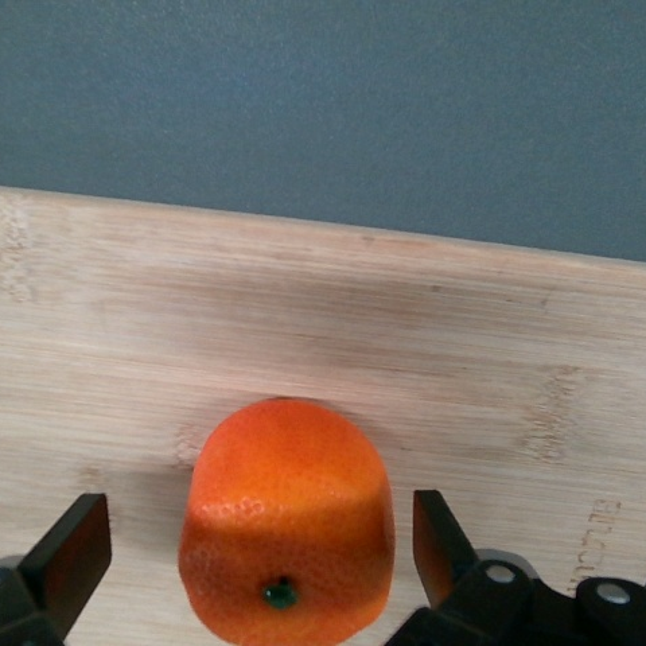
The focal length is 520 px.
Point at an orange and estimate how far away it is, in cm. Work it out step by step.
Pixel: (287, 545)
Opposite edges: (185, 522), (392, 522)
Size in pixels = 392 − 185 = 207 px
Real size ≈ 5.8 cm
Depth = focal length × real size ÷ size in pixels = 520 × 5.8 ÷ 207 = 14.6 cm
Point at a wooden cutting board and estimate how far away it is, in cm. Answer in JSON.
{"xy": [59, 343], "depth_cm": 17.4}
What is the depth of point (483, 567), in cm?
10.8
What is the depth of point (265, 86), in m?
0.162
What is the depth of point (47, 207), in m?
0.162
